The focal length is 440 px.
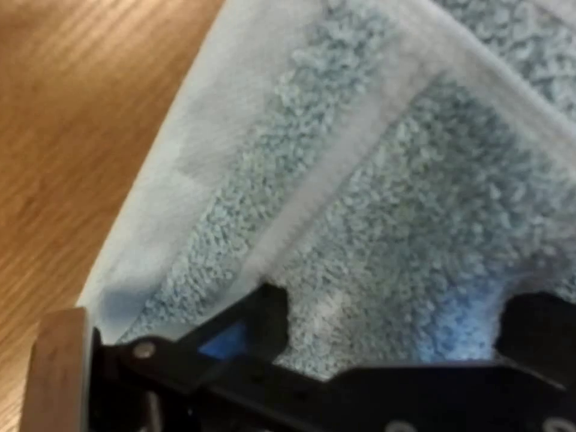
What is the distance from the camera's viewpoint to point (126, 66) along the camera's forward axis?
0.371 ft

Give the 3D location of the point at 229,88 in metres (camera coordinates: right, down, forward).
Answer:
(-0.015, -0.033, 0.114)

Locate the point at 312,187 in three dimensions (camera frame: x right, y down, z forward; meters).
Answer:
(0.007, -0.008, 0.122)

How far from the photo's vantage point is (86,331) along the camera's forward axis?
10.2cm

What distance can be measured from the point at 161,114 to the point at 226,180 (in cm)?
2.5

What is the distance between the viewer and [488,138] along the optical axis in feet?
0.36

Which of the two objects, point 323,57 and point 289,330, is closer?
point 323,57

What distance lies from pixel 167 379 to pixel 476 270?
0.279 ft

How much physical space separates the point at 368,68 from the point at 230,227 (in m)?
0.06

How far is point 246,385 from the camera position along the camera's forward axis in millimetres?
81

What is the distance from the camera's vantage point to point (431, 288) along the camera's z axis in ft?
0.41

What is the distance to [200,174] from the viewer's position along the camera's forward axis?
0.12m

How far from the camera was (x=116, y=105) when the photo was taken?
0.12m

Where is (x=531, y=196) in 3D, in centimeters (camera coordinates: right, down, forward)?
(6.2, -0.5, 11.0)

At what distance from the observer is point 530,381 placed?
3.27 inches

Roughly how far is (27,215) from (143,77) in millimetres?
56

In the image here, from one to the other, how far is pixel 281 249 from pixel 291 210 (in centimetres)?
1.3

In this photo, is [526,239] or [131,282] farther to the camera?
[131,282]

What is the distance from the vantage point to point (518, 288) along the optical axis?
0.400ft

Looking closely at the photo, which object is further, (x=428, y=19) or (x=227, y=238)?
(x=227, y=238)
